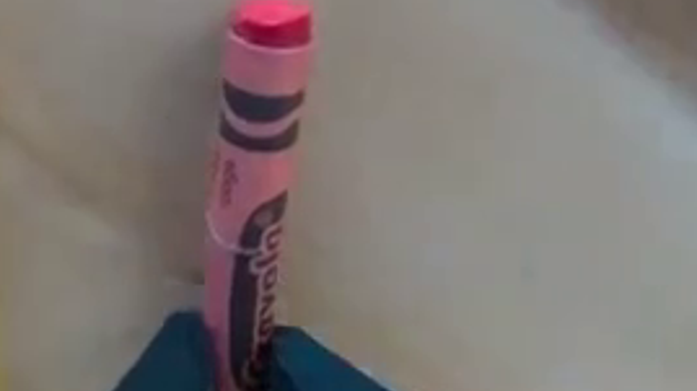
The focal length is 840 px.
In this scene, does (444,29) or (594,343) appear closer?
(444,29)

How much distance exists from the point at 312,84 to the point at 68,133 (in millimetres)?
28

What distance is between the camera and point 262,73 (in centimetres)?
8.6

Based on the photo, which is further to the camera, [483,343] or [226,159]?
[483,343]

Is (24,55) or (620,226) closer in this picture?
(24,55)

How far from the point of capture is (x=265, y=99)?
88 millimetres

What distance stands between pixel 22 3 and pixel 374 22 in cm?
3.7

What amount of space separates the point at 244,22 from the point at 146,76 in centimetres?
1.4

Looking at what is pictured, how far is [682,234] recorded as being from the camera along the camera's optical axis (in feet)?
0.371

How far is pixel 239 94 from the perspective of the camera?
0.288 ft

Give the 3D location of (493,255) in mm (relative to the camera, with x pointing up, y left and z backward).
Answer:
(-7, -17, -110)

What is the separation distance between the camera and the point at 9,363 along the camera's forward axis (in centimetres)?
10.9

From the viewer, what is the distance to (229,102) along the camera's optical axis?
0.291ft

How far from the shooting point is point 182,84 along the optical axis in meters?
0.092

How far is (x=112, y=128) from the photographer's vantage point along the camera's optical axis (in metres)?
0.093

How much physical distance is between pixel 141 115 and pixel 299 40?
2.0 centimetres

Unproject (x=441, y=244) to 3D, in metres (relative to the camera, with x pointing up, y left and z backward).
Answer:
(-0.006, -0.011, -0.109)

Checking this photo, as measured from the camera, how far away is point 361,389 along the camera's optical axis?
87 millimetres

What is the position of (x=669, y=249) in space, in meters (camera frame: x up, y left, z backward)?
(-0.007, -0.039, -0.114)
